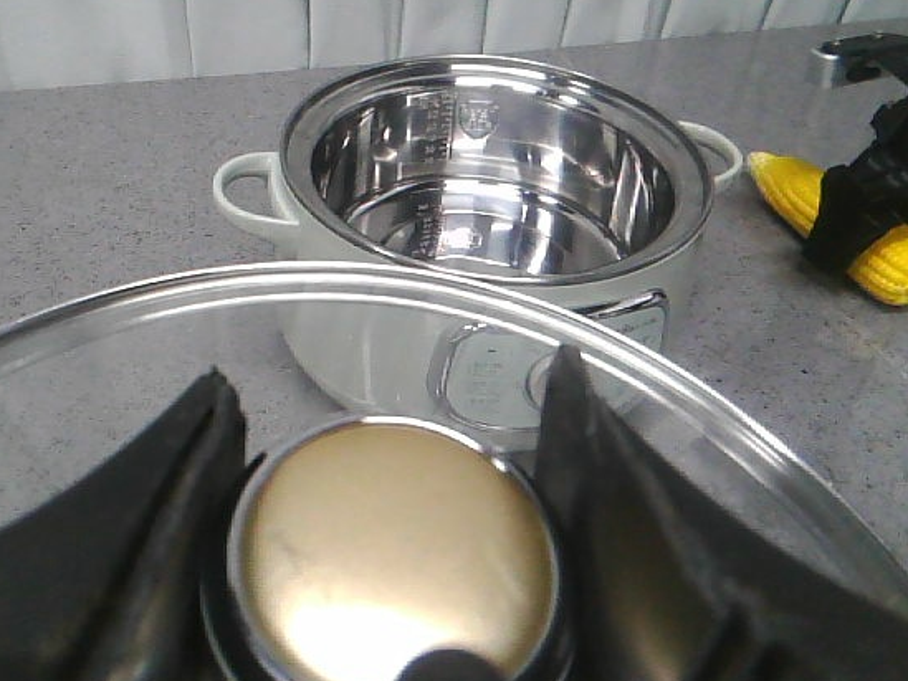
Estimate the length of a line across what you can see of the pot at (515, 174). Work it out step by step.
Physical size ~ 22.4 cm
Edges: (285, 129), (699, 231)
Size in the image = sqrt((699 - 285)**2 + (231 - 129)**2) = 426 px
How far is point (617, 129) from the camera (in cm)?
50.3
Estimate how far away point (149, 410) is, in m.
0.454
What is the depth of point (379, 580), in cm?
9.0
